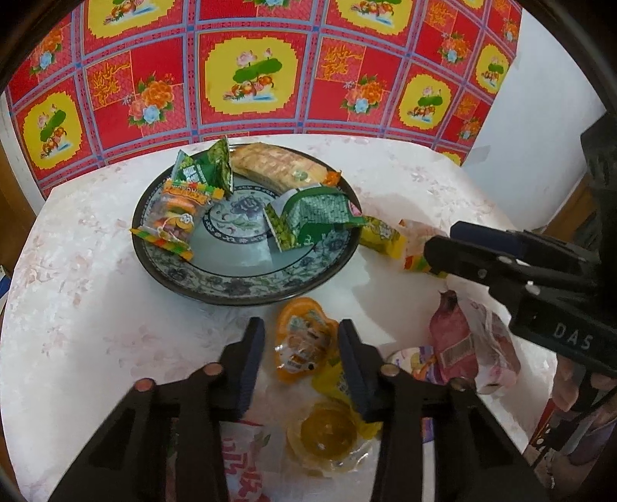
- Checking: how far is point (320, 61) from my camera right now?
- approx. 0.22 metres
- Which is nearer to the camera, would you say: point (325, 224) or point (284, 454)?
- point (284, 454)
- Depth reading at point (389, 320)?
- approx. 0.15 metres
- Can you estimate how far point (389, 320) is from point (325, 224)?
- approx. 0.08 metres
- Find the distance between point (300, 92) and the camera.
- approx. 0.25 metres
- From the camera, how far is point (216, 338)?
- approx. 0.13 metres
- Where along the depth axis is point (360, 381), counting from the camera?
- approx. 0.07 metres
